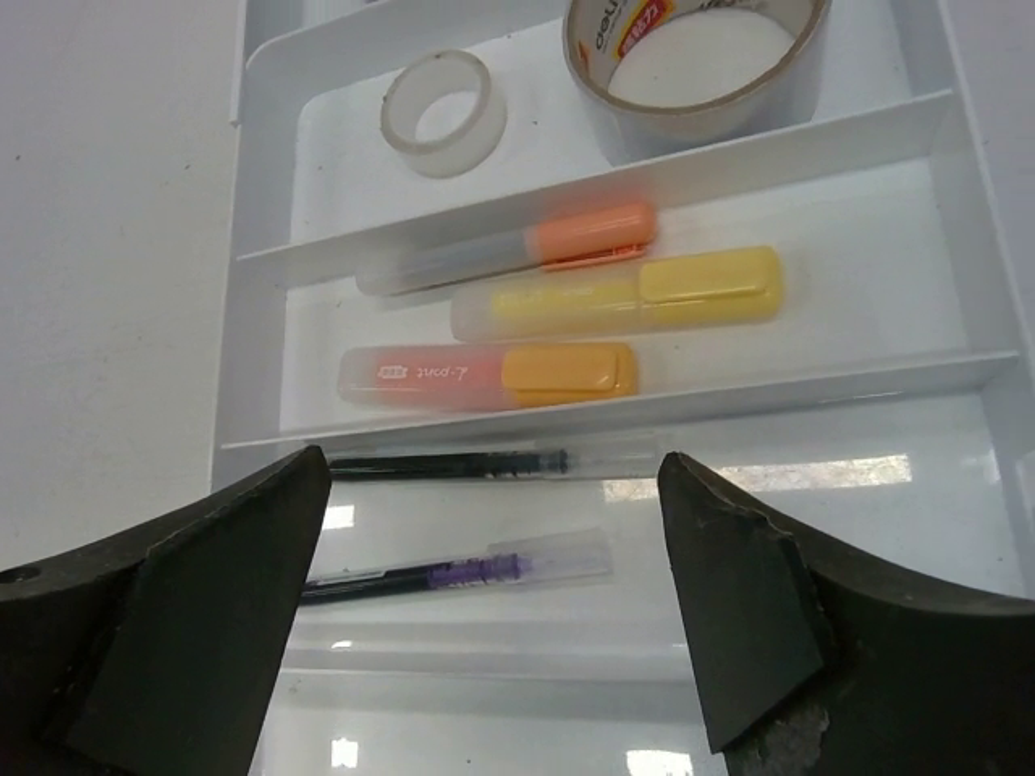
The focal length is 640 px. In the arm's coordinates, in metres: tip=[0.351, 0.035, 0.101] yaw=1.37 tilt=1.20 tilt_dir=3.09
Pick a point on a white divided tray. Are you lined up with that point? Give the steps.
White divided tray: at (870, 413)
Spot straight below the gripper: (581, 505)
Gap right in the image ≈ 0.095 m
Gap up in the image ≈ 0.024 m
Image right, in the arm's axes = (cos(yaw), sin(yaw)) = (cos(1.37), sin(1.37)) = (0.199, 0.980)
Image up, in the arm's axes = (-sin(yaw), cos(yaw)) = (-0.980, 0.199)
Move = gap right * image right + gap up * image up = 0.095 * (0.199, 0.980) + 0.024 * (-0.980, 0.199) = (-0.005, 0.098) m
Goal = tip + move = (0.351, 0.035) + (-0.005, 0.098) = (0.346, 0.133) m
Distance to move = sqrt((-0.005)^2 + 0.098^2) = 0.098 m
Lined up (within 0.02 m)? 0.098 >= 0.02, so no
